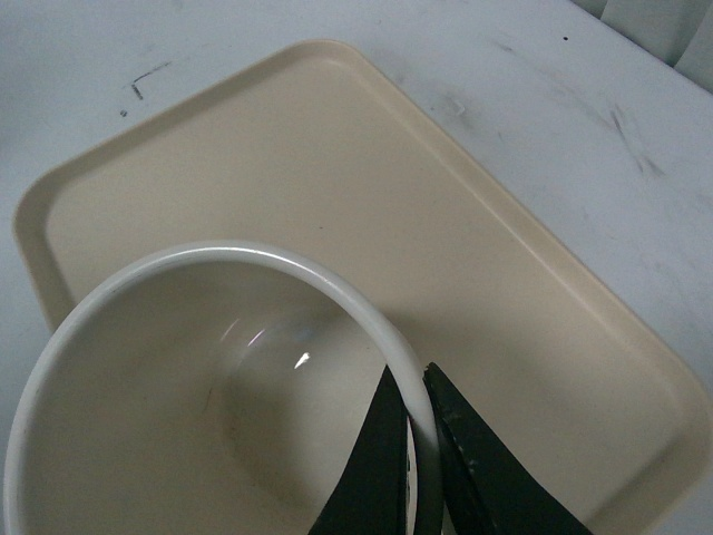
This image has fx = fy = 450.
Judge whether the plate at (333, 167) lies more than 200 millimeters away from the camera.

Yes

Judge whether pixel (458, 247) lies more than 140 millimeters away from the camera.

Yes

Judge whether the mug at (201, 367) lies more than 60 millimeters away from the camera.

Yes

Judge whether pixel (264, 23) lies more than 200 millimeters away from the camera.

Yes

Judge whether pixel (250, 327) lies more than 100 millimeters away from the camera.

Yes

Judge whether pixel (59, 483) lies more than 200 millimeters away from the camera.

No

